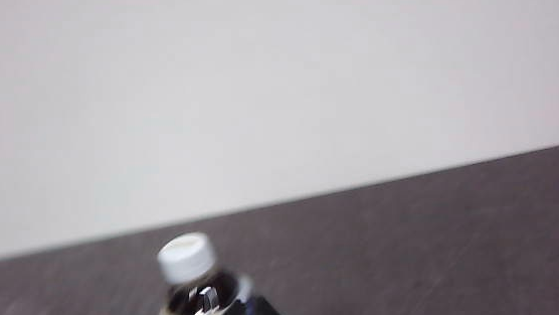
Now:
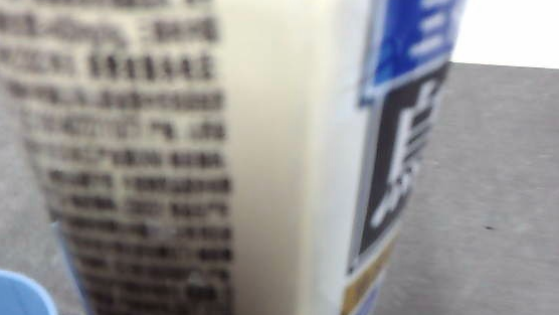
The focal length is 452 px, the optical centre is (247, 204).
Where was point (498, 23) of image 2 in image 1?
[405, 141]
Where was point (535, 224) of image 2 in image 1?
[448, 272]
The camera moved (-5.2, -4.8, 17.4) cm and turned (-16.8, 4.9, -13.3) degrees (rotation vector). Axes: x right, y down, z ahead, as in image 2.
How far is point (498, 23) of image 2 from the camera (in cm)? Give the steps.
Match in image 1: (405, 141)
Lens distortion: small
Corrected for the turn = (405, 141) rotated by (16.8, -4.9, 13.3) degrees = (399, 38)
Disparity in x = 399 − 498 = -99 px
Pixels from centre = 399 − 247 = 152 px
Depth = (focal length × move right − pixels from centre × move ahead) ÷ disparity = (452 × (-5.2) − 152 × 17.4) ÷ (-99) = (-2350.4 − 2644.8) ÷ (-99) = -4995.2 ÷ (-99) = 50.5 cm
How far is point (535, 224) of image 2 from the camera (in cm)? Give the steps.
Match in image 1: (448, 272)
Lens distortion: small
Corrected for the turn = (448, 272) rotated by (16.8, -4.9, 13.3) degrees = (396, 178)
Disparity in x = 396 − 535 = -139 px
Pixels from centre = 396 − 247 = 149 px
Depth = (focal length × move right − pixels from centre × move ahead) ÷ disparity = (452 × (-5.2) − 149 × 17.4) ÷ (-139) = (-2350.4 − 2592.6) ÷ (-139) = -4943 ÷ (-139) = 35.6 cm
